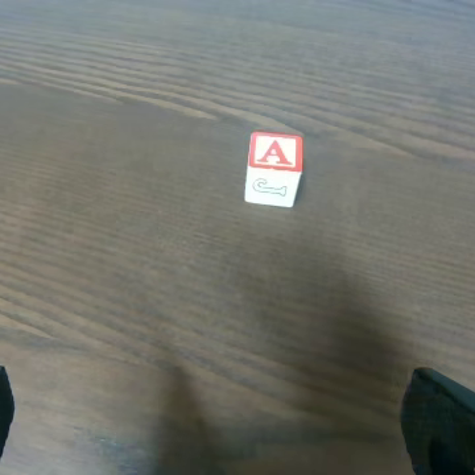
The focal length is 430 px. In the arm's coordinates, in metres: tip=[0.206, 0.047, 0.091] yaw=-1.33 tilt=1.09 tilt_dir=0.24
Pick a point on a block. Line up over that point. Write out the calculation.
Block: pixel (275, 157)
Where the gripper would land: (201, 466)
Offset right in the image ≈ 0.040 m
Offset up in the image ≈ 0.150 m
Image right, in the arm's axes = (cos(yaw), sin(yaw)) = (cos(-1.33), sin(-1.33)) = (0.238, -0.971)
Image up, in the arm's axes = (-sin(yaw), cos(yaw)) = (0.971, 0.238)
Move = offset right · image right + offset up · image up = 0.040 · (0.238, -0.971) + 0.150 · (0.971, 0.238) = (0.155, -0.003) m
New position = tip + move = (0.206, 0.047) + (0.155, -0.003) = (0.361, 0.044) m
Distance to move = √(0.155² + (-0.003)²) = 0.155 m
Lined up before the move (within 0.02 m)? 0.155 ≥ 0.02, so no
